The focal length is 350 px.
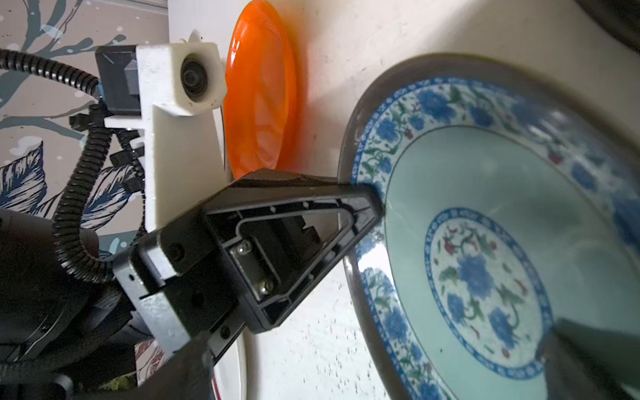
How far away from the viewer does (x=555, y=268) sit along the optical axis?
9.2 cm

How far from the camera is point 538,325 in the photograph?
0.331 ft

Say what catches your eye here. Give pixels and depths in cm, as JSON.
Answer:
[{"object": "round teal-patterned plate", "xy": [529, 279], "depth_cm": 10.0}]

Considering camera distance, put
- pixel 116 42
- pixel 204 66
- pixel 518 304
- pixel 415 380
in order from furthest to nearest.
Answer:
pixel 116 42 > pixel 204 66 > pixel 415 380 > pixel 518 304

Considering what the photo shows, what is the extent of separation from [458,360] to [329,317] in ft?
0.39

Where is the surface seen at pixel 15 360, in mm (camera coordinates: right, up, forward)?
(-152, -74, 218)

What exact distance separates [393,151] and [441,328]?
0.07m

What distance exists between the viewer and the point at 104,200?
0.76m

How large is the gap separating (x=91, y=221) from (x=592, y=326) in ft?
2.71

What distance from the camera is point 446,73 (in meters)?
0.10

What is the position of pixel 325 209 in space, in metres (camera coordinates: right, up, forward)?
(0.003, -0.003, 0.160)

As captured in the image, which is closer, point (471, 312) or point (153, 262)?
point (471, 312)

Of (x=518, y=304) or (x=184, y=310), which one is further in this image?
(x=184, y=310)

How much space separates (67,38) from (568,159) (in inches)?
35.26

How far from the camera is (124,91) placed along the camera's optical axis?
174mm

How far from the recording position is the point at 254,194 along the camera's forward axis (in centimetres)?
17.4

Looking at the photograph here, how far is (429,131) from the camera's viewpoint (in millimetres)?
116

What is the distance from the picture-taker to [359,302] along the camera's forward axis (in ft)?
0.59
